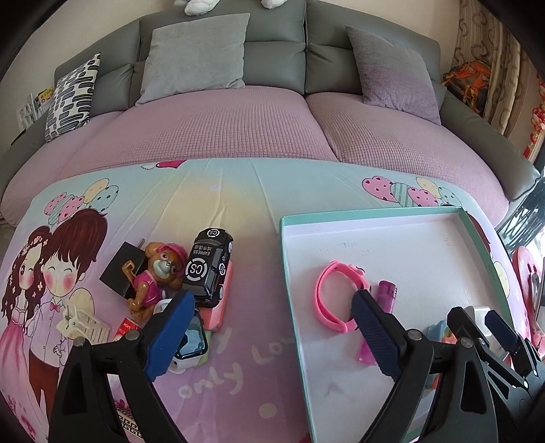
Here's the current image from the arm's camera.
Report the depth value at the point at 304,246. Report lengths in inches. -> Looking through the camera, the point at 304,246 is about 8.3 inches away.
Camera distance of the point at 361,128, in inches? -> The camera is separated from the point at 361,128 by 16.5 inches.
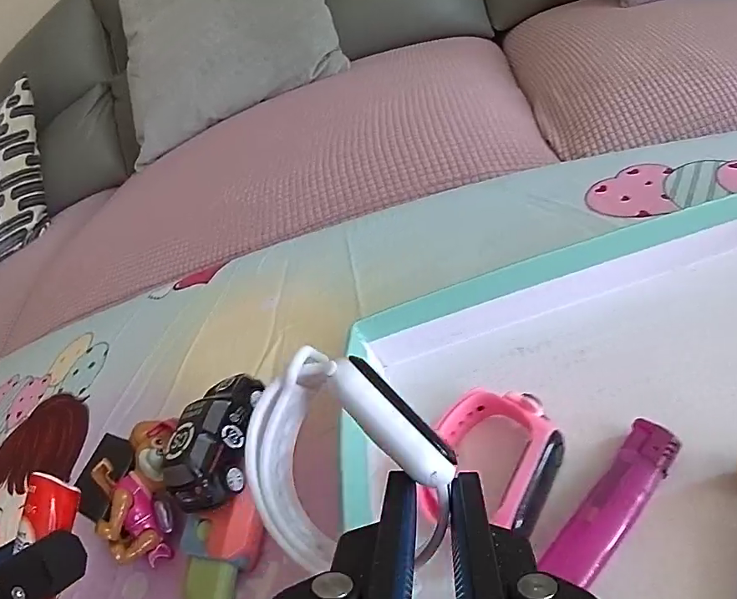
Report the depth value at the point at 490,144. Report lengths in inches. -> Looking through the camera, the point at 490,144 is about 16.4 inches away.
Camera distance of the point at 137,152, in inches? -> The camera is separated from the point at 137,152 by 39.0 inches.
